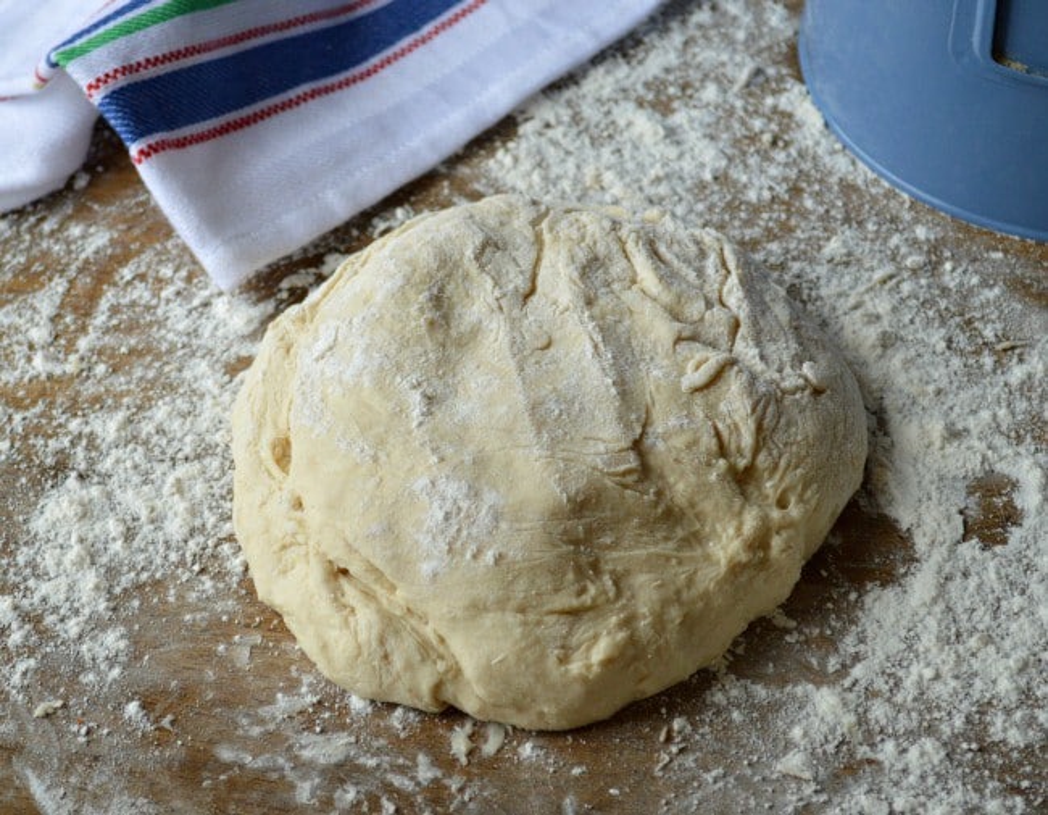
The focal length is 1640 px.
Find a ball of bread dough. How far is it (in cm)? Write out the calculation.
Pixel: (539, 462)
Opposite edges: (234, 515), (858, 404)
Span in the image = sqrt((858 - 234)^2 + (515 - 404)^2) = 634 px
Actual span ≈ 20.0 cm
Depth = focal length * actual span / span in the image = 1640 * 20.0 / 634 = 51.7 cm
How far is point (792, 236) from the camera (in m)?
0.631
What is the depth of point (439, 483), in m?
0.504
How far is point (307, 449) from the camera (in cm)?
52.3
